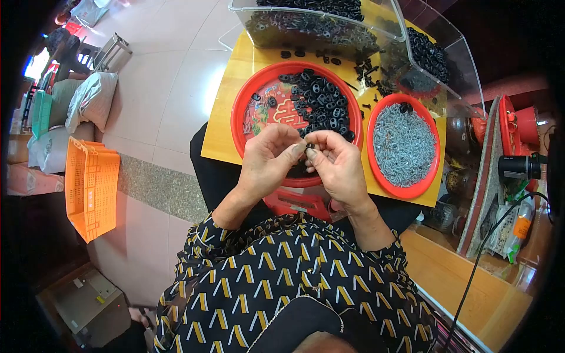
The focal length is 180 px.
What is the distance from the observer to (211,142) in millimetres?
335

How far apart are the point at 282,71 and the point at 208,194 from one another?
1.051 feet

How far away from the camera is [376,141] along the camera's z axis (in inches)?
13.00

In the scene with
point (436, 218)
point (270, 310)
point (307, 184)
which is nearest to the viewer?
point (270, 310)

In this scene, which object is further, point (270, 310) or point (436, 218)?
point (436, 218)

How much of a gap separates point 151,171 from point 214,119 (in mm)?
818

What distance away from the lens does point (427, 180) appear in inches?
13.72

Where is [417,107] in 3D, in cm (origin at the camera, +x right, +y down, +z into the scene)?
(31.7, -16.2, 32.6)

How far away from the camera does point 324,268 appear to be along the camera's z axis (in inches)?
8.40

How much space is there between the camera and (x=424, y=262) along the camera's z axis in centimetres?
48.2

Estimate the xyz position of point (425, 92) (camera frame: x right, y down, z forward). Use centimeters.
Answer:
(35.7, -21.1, 32.3)

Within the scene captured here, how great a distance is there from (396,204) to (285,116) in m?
0.337

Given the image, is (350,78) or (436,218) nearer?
(350,78)

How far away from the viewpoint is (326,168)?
0.228 m

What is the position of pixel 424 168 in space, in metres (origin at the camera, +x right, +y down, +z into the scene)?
(0.328, -0.016, 0.335)

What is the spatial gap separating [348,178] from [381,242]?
0.503 ft

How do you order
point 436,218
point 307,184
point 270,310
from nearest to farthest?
point 270,310 → point 307,184 → point 436,218

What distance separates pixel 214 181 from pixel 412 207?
1.681 feet

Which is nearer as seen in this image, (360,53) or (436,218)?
(360,53)

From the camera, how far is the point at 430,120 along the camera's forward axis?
0.329 meters

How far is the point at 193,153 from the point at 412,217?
1.966ft

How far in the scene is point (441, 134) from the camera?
1.146 feet

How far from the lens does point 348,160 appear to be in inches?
8.55
